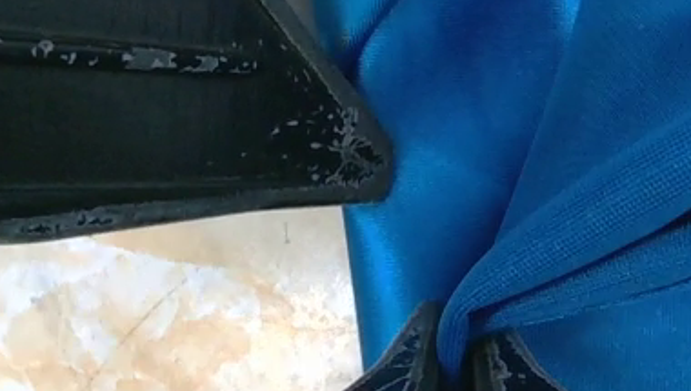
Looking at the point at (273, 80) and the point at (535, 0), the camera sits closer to the point at (273, 80).
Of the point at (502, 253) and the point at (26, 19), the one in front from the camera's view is the point at (26, 19).
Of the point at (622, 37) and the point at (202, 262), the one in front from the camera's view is the point at (622, 37).
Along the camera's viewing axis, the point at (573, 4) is one hundred forty-six millimetres out.
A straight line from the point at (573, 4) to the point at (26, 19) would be ninety-three millimetres long.
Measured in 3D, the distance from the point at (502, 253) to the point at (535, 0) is fifty-two millimetres.
